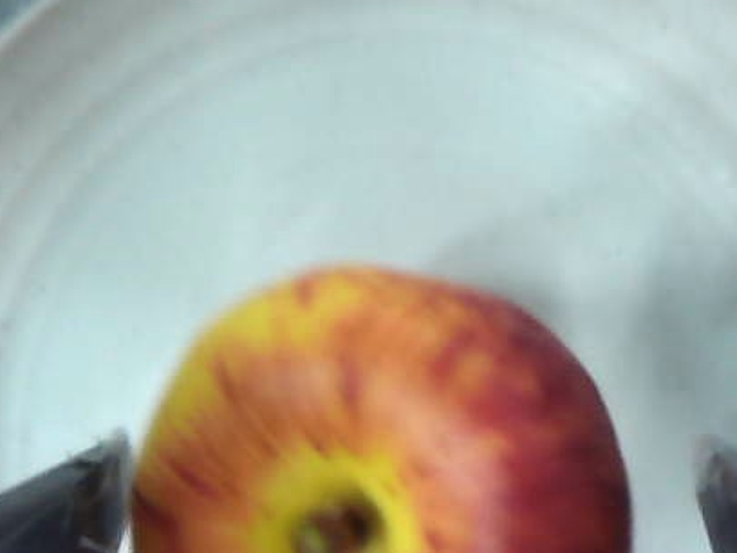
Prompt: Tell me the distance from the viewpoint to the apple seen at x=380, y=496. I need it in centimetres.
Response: 9.5 centimetres.

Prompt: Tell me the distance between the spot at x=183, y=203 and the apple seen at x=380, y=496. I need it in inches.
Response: About 4.0 inches apart.

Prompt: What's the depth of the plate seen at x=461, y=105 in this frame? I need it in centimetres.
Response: Maybe 17.0 centimetres.

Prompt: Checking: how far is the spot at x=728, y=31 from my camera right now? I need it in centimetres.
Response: Estimated at 14.3 centimetres.

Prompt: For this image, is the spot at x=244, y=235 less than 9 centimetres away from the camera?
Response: no

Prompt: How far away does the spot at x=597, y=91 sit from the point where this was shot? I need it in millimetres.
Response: Somewhere near 159 millimetres.

